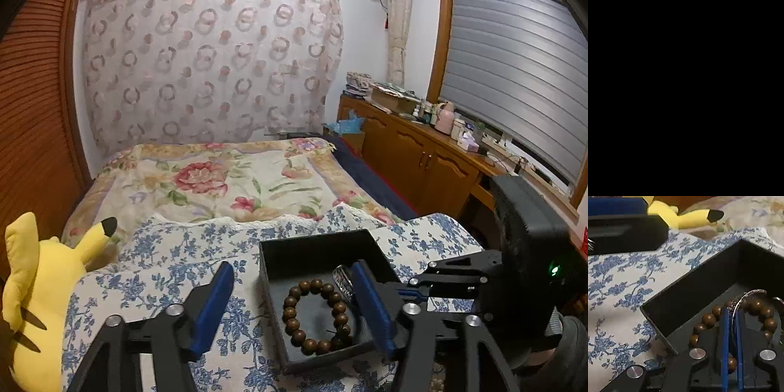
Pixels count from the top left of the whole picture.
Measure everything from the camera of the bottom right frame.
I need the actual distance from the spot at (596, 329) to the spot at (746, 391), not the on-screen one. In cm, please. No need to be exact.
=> approx 22 centimetres
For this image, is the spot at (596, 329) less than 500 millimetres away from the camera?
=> yes
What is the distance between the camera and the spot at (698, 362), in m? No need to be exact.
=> Its depth is about 0.08 metres.
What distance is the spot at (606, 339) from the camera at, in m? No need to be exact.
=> Around 0.22 metres.
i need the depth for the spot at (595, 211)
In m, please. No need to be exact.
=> It's roughly 0.13 metres from the lens.
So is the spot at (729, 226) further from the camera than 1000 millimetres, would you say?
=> no
